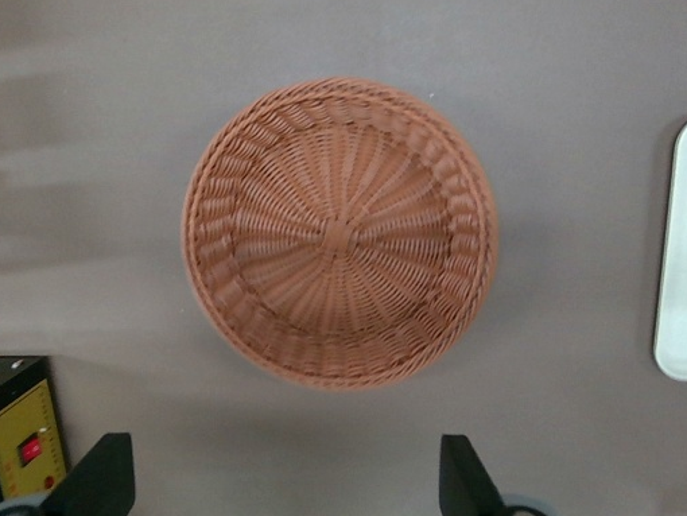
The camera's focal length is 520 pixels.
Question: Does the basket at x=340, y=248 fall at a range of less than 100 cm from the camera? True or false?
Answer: True.

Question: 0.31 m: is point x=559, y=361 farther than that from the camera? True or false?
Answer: True.

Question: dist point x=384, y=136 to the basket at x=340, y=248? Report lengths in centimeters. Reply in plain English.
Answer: The estimated distance from the basket at x=340, y=248 to point x=384, y=136 is 11.7 cm.

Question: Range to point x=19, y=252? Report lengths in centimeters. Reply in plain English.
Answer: The camera is separated from point x=19, y=252 by 57.1 cm.

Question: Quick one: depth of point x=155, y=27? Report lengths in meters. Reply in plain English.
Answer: The z-distance from the camera to point x=155, y=27 is 0.507 m.

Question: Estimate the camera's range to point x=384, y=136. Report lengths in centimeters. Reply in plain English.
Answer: From the viewpoint of this photo, point x=384, y=136 is 49.8 cm away.

